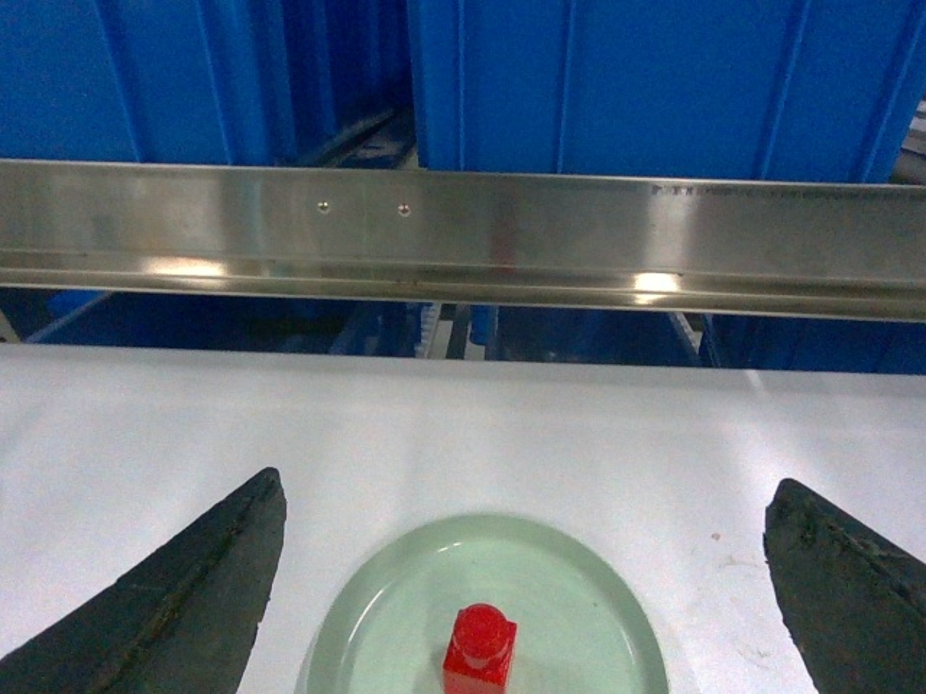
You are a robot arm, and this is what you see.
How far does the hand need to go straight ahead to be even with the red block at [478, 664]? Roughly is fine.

8 cm

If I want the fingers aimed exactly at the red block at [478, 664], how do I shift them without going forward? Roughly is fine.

Left 1 cm, down 18 cm

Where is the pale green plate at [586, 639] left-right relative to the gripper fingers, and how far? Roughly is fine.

Right 5 cm

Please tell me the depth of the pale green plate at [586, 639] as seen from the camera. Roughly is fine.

31 cm

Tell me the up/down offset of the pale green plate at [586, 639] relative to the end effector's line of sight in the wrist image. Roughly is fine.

Down 22 cm

